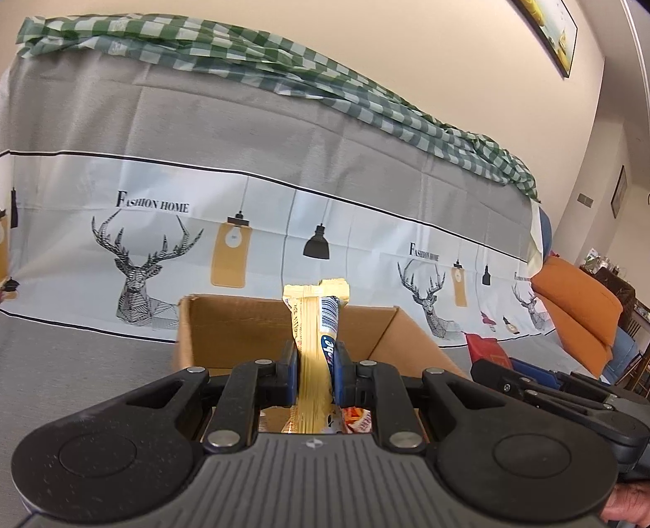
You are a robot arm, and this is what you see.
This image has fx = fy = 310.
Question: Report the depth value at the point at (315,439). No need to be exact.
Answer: Approx. 60mm

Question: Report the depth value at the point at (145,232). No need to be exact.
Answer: Approx. 416mm

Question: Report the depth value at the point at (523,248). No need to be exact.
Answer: Approx. 1054mm

